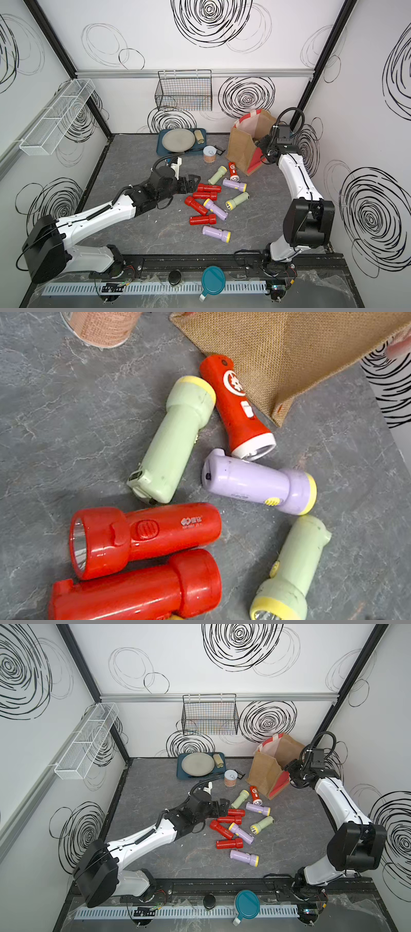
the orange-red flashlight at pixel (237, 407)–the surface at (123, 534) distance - 182mm
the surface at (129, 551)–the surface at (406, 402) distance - 593mm
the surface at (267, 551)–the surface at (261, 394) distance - 177mm
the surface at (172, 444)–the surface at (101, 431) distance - 65mm
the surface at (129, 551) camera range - 250mm
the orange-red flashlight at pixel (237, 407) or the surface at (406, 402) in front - the orange-red flashlight at pixel (237, 407)
